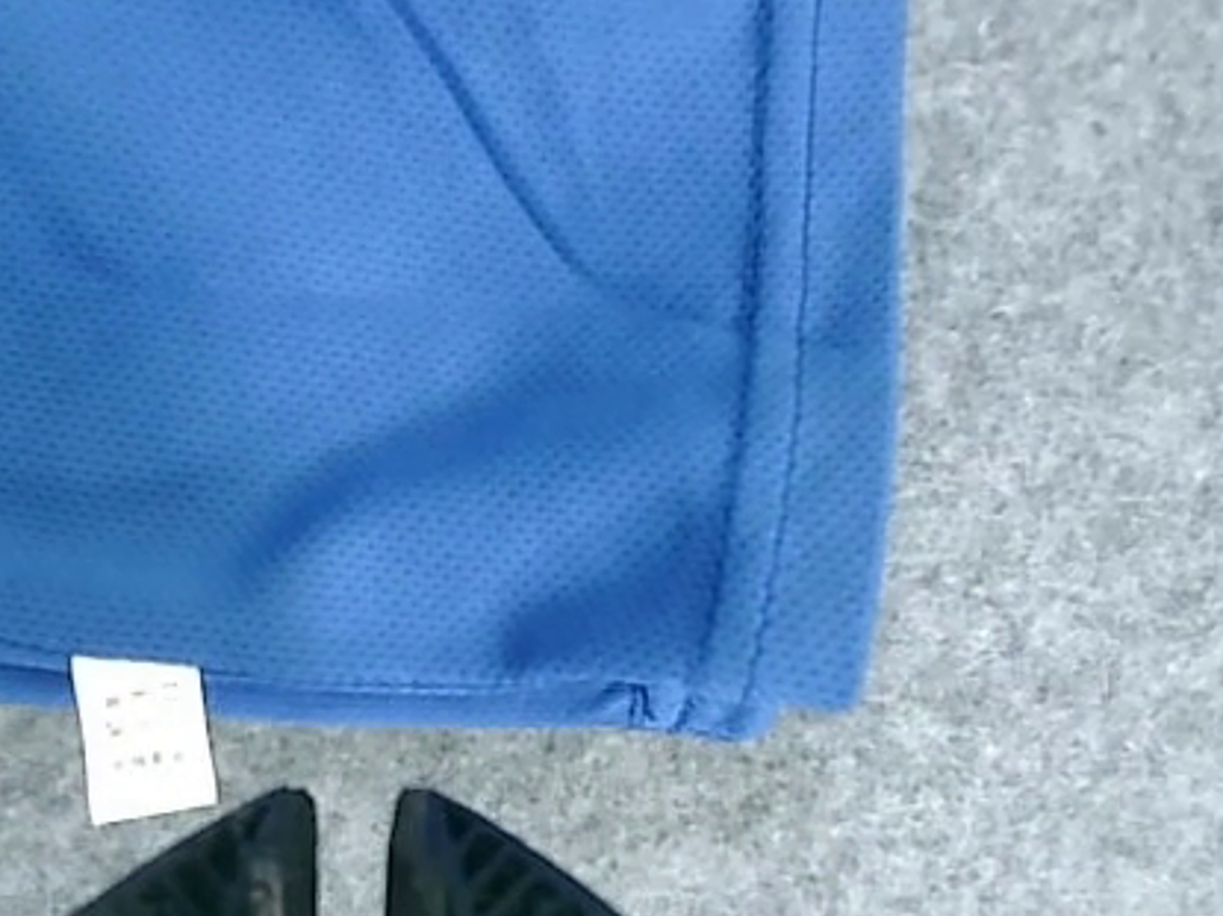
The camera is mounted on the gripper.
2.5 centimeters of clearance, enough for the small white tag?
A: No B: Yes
B
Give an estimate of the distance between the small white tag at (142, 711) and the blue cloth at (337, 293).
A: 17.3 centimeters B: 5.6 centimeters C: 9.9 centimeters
B
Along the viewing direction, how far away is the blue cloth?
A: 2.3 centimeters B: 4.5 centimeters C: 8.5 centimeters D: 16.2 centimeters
D
